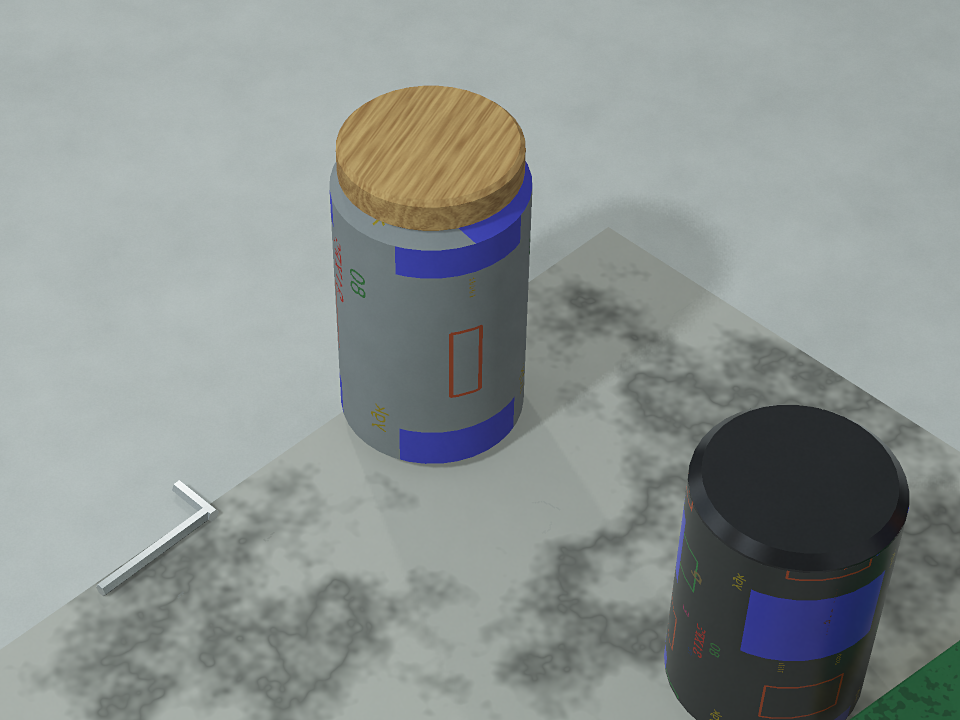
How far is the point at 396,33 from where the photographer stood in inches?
39.90

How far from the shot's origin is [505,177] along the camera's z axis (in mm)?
713

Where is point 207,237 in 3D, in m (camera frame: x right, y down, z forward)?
(-0.125, -0.056, 0.902)

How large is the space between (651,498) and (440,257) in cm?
14.7

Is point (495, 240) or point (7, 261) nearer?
point (495, 240)

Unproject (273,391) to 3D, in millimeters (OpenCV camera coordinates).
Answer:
(-88, 13, 834)

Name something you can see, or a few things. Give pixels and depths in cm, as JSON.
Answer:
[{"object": "jar", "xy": [431, 272], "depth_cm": 72.2}, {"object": "can", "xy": [782, 565], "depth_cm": 63.4}]

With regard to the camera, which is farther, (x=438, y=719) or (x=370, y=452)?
(x=370, y=452)

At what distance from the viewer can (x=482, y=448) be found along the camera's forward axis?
2.624ft

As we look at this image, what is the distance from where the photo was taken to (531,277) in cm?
88.6

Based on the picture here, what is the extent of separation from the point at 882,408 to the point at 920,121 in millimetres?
201

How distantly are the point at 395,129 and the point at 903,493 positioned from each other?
0.229 metres

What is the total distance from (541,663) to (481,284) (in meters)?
0.144

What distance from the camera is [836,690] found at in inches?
27.17

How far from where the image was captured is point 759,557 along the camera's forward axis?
0.636 metres

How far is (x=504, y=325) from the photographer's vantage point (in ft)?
2.490

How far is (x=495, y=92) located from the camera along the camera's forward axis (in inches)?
38.58

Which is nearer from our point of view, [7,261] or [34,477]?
[34,477]
